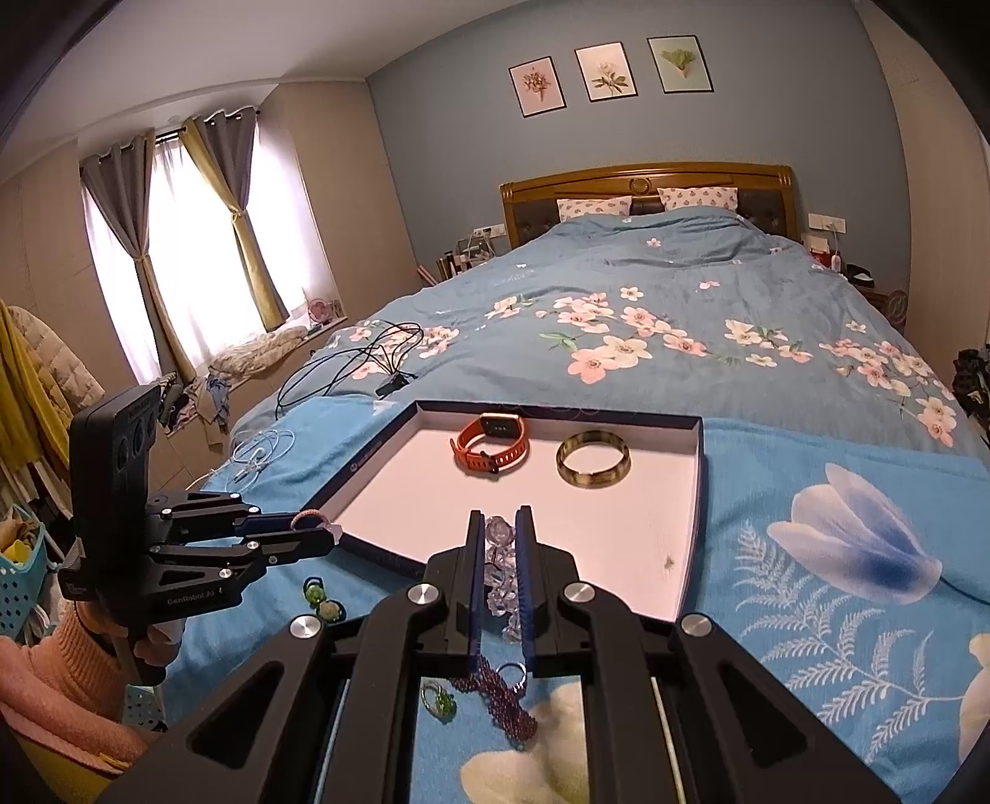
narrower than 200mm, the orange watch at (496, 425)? yes
